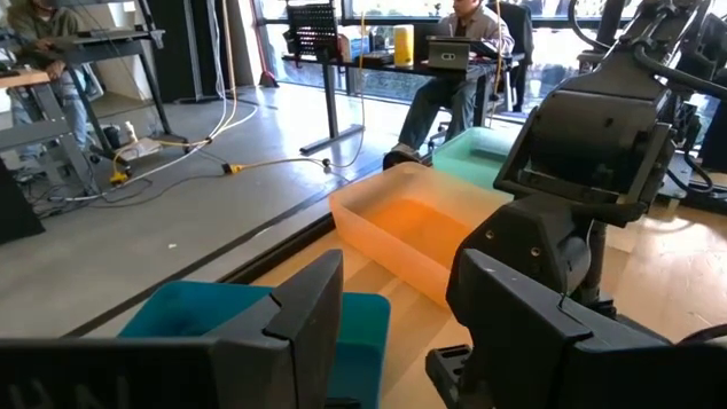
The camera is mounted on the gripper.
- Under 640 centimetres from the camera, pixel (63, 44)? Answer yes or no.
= Yes
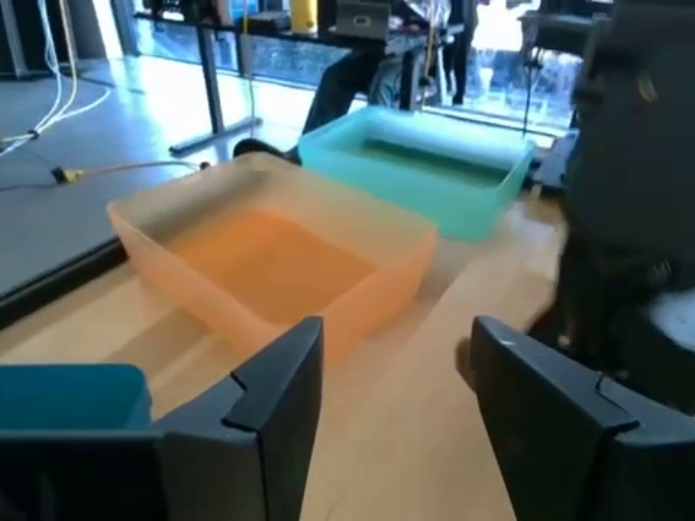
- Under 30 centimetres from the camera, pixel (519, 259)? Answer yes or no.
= No
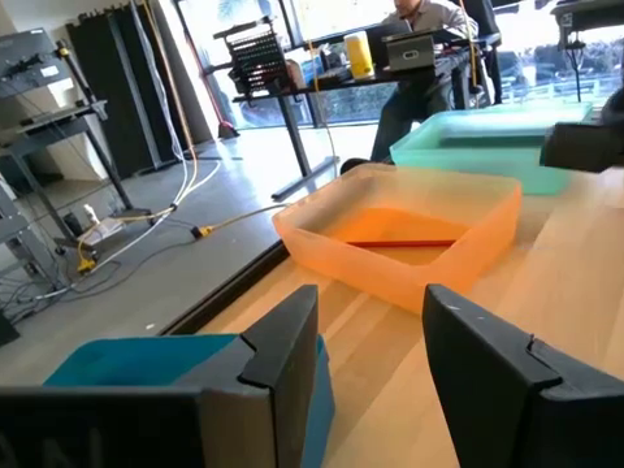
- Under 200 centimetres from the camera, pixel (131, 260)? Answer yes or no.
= No
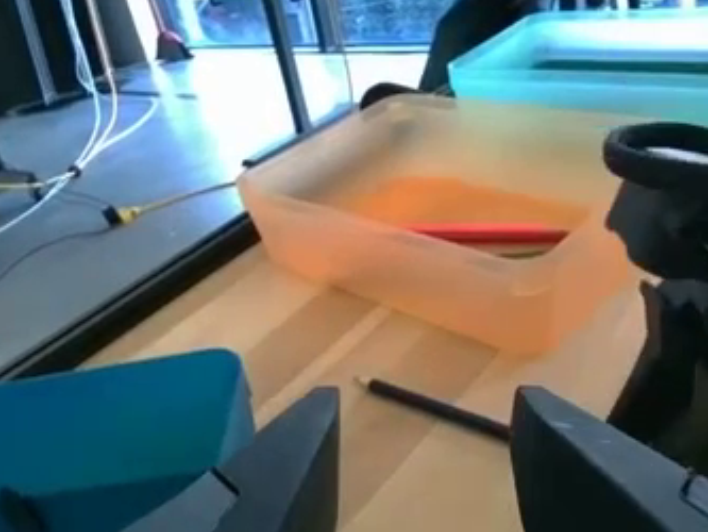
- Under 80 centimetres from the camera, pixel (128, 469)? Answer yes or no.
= Yes
